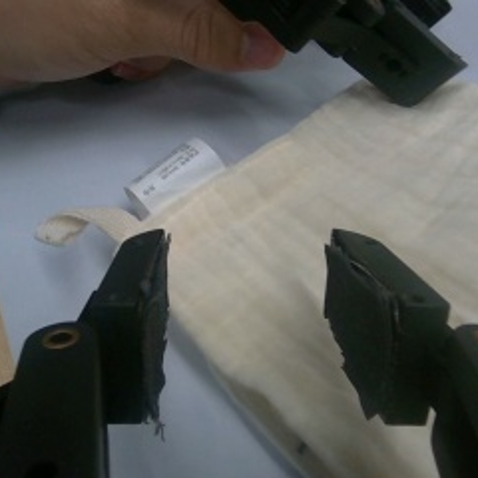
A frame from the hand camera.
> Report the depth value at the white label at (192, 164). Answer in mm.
It's 159 mm away.
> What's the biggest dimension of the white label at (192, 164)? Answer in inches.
close to 1.4 in
